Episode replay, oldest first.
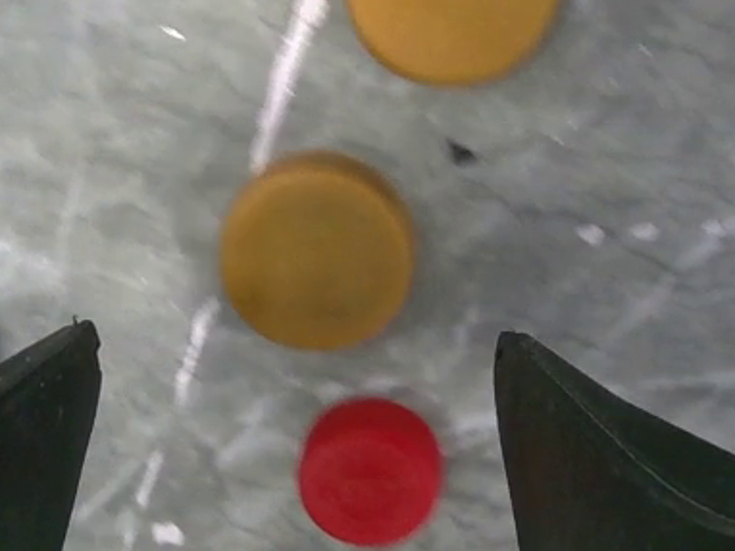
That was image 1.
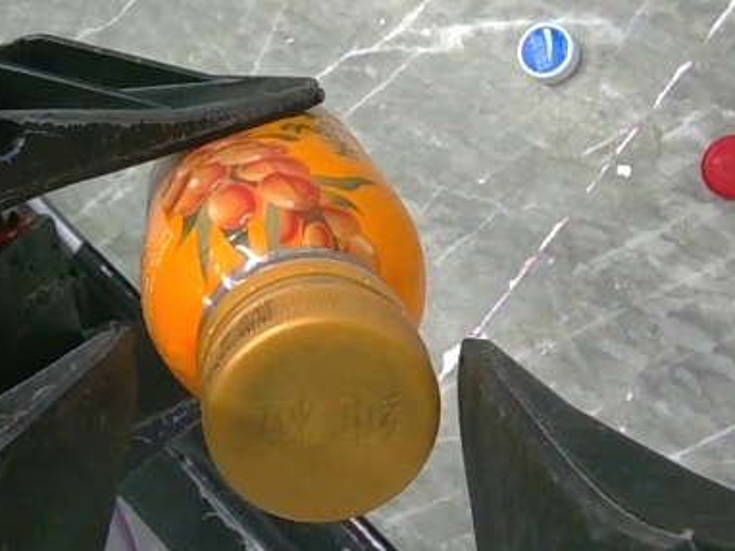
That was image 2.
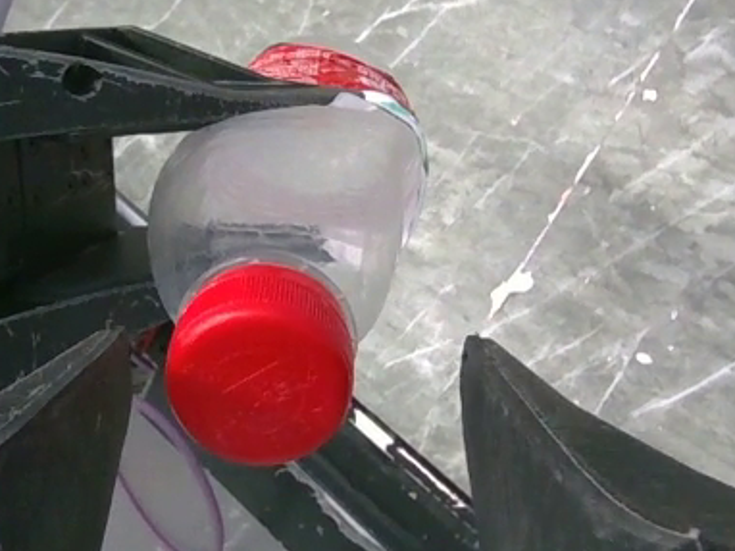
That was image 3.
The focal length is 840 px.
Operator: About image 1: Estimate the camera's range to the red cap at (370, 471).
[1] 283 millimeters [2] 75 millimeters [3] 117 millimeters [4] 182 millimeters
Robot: [4]
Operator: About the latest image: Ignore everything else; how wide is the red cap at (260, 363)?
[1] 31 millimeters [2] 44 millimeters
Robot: [1]
